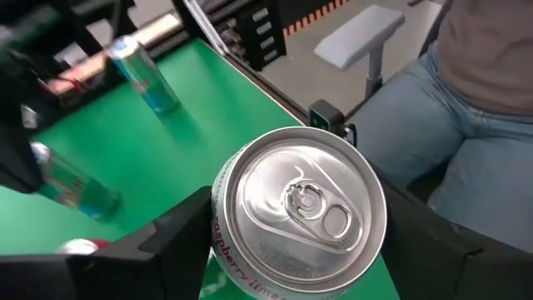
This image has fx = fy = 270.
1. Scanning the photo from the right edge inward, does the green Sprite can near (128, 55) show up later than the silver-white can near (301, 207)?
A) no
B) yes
B
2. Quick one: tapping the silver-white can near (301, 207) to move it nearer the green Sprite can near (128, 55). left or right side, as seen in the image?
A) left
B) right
B
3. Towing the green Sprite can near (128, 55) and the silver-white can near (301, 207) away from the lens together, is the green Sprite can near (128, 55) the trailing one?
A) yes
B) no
B
